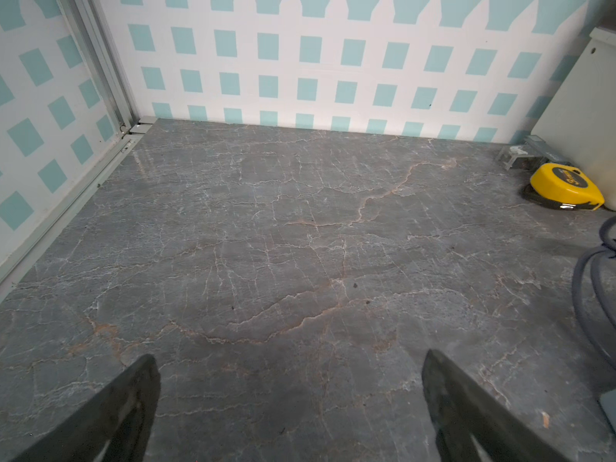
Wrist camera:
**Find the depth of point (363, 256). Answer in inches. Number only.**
9.6

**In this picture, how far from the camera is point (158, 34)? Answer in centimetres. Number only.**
33.7

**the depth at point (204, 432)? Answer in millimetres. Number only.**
149

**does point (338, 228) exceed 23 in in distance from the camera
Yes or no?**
No

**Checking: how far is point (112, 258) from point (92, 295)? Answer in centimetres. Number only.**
3.3

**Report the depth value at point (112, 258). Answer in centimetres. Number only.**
21.3

